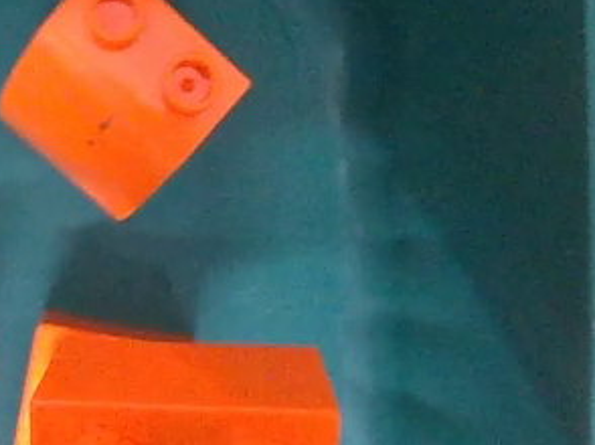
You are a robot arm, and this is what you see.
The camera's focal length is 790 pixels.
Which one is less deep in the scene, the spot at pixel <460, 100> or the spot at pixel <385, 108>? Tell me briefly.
Closer: the spot at pixel <460, 100>
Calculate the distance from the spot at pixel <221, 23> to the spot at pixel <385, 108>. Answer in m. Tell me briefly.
approx 0.036 m
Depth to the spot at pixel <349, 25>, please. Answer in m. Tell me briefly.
The spot at pixel <349, 25> sits about 0.155 m away.
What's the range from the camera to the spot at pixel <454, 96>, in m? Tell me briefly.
Depth: 0.131 m.
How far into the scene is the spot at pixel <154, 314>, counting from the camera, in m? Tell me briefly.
Somewhere near 0.156 m.
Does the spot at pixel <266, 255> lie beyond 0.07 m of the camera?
yes
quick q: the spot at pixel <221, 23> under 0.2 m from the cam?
yes
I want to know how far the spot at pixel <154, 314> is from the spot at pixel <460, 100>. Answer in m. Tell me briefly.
Somewhere around 0.070 m.
